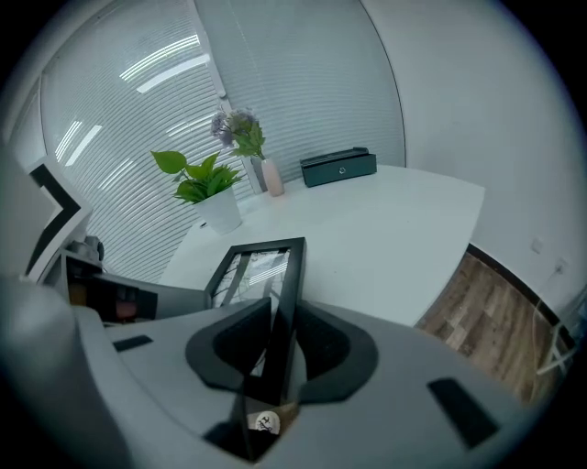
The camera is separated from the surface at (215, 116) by 25.6 centimetres.
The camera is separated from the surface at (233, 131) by 31.1 centimetres.
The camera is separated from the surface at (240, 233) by 30.1 centimetres.
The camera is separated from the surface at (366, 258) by 14.6 centimetres.
